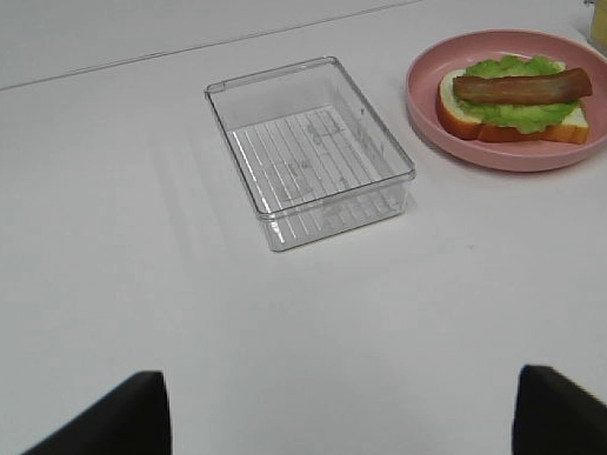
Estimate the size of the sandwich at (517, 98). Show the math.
Physical span ≈ 13.1 cm
Edge pixels: (437, 97), (579, 99)
Span in pixels = √((579 - 437)² + (99 - 97)²) = 142 px
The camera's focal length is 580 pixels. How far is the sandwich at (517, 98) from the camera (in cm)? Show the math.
Depth = focal length × physical span / span in pixels = 580 × 13.1 / 142 = 53.5 cm
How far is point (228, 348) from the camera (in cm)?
41.7
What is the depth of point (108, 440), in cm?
9.1
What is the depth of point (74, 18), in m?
0.74
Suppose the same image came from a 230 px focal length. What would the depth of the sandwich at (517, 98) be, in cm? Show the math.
Depth = focal length × physical span / span in pixels = 230 × 13.1 / 142 = 21.2 cm
